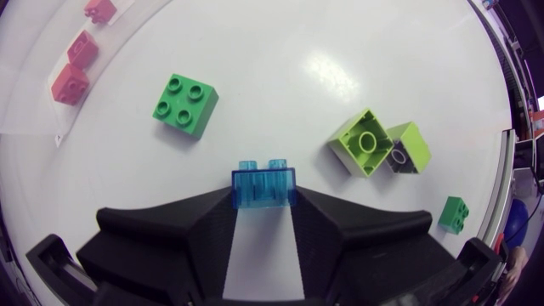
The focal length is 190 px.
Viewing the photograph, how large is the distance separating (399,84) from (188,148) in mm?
183

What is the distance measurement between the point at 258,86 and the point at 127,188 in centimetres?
12.7

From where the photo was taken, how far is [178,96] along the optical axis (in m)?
0.109

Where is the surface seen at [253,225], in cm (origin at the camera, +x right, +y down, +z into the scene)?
(-0.7, 5.8, 11.9)

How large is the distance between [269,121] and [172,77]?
0.229 feet

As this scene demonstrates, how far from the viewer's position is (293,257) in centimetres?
11.7

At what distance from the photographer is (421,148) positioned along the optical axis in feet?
0.321

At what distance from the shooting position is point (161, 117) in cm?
10.6

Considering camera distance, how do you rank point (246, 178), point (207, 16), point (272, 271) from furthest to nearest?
point (207, 16) → point (272, 271) → point (246, 178)

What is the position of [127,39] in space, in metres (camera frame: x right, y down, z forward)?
(-0.130, -0.095, 0.132)

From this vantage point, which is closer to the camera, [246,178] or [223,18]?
[246,178]

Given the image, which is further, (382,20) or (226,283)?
(382,20)

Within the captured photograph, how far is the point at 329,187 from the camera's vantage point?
124 millimetres

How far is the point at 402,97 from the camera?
135 mm

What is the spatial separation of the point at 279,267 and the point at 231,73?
0.144 metres

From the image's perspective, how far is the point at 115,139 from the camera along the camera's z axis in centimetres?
12.2

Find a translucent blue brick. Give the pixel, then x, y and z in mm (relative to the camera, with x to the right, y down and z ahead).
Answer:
[264, 186], at (0, 24, 93)

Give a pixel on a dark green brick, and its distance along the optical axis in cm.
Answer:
(185, 104), 10.8 cm

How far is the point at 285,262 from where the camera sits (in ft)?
0.381
